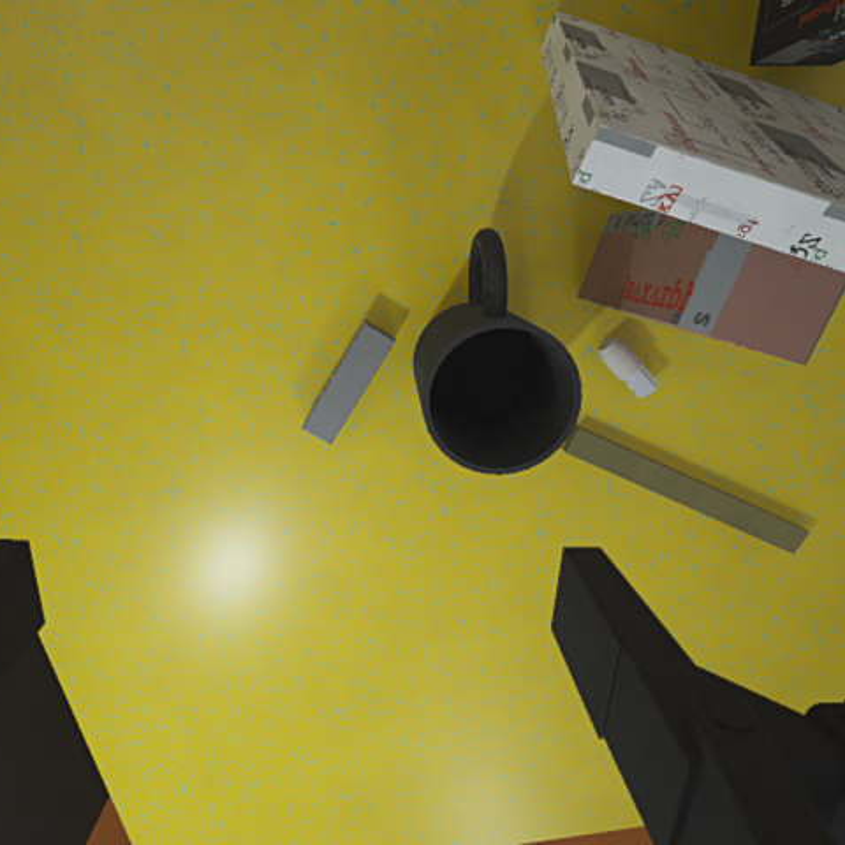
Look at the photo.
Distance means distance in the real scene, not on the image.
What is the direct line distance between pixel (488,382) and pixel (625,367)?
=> 3 inches
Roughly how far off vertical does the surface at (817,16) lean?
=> 0 deg
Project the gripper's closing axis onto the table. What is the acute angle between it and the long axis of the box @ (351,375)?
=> 60 deg
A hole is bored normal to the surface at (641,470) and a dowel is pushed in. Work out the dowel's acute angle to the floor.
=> 89 deg
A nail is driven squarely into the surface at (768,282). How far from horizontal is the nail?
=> 90 deg
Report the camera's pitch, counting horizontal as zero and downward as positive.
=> 73 deg
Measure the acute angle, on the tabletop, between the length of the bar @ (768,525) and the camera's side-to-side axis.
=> 26 deg
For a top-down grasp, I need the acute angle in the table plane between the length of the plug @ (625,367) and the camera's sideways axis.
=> 47 deg
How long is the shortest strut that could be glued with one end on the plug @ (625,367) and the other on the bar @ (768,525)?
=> 1 inch
